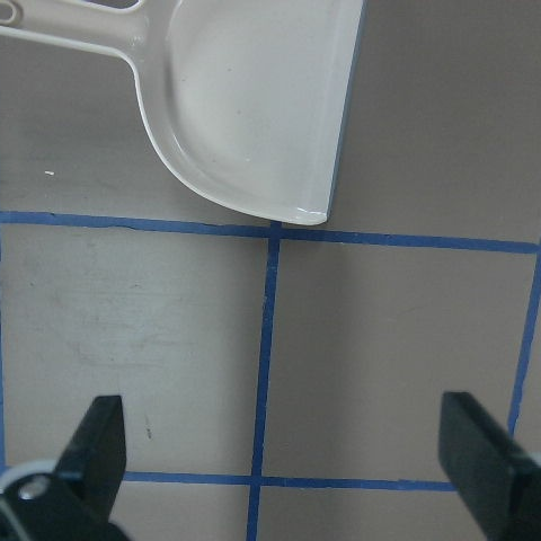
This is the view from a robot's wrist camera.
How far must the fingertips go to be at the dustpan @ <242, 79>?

~32.9 cm.

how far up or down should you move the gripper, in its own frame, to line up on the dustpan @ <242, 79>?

Up: 13.4 cm.

